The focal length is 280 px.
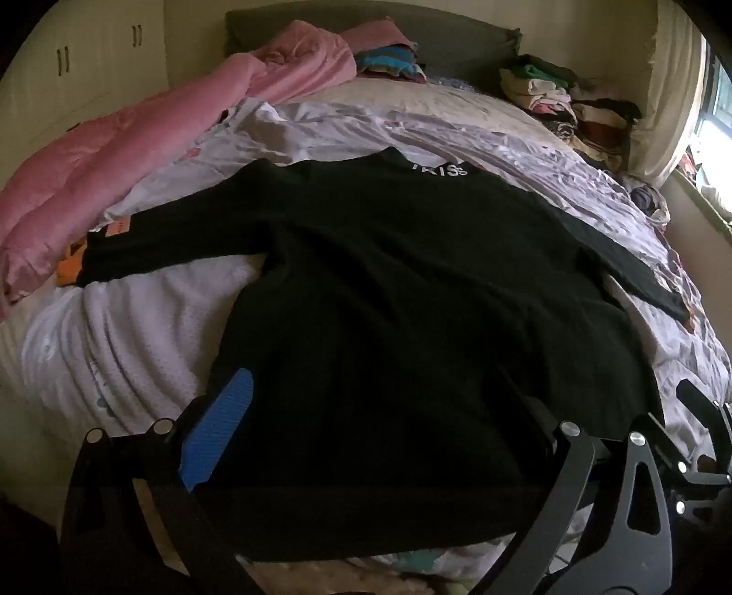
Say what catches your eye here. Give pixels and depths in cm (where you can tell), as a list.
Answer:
- wardrobe (83, 64)
- lilac quilt (595, 192): 49.8 cm
- black long-sleeved sweater (389, 298): 21.6 cm
- window (714, 128)
- pink duvet (115, 174)

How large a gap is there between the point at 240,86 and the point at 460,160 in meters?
0.639

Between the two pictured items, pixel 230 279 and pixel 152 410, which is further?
pixel 230 279

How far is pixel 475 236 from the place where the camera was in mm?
288

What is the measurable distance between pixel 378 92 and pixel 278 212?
3.341 feet

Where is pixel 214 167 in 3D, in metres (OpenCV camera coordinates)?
(-0.255, -0.209, 0.391)

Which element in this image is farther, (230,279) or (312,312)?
(230,279)

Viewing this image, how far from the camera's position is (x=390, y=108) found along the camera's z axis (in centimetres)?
76.2

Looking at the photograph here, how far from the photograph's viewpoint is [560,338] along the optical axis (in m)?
0.203

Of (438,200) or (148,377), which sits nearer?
(148,377)

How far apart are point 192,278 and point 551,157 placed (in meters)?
0.837

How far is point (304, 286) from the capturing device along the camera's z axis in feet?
0.707

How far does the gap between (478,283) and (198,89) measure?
0.734 metres

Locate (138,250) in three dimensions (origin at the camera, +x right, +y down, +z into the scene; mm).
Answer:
(-262, -47, 245)

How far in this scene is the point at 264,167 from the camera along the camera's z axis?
0.312 meters

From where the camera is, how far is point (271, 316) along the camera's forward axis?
0.623 feet

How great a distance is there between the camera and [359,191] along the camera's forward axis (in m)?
0.313

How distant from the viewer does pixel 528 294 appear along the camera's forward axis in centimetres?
23.8
